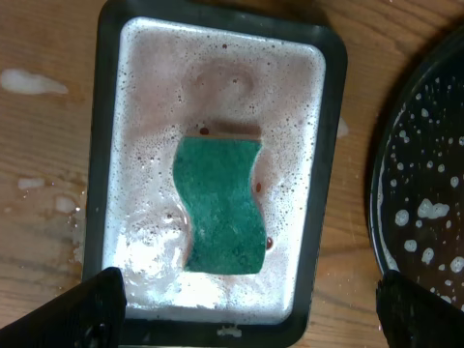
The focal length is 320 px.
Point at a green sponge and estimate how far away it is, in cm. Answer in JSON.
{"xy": [214, 160], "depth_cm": 25.3}
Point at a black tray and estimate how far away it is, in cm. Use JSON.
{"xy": [145, 333], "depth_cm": 26.7}
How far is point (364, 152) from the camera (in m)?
0.300
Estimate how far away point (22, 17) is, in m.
0.246
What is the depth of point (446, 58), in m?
0.289
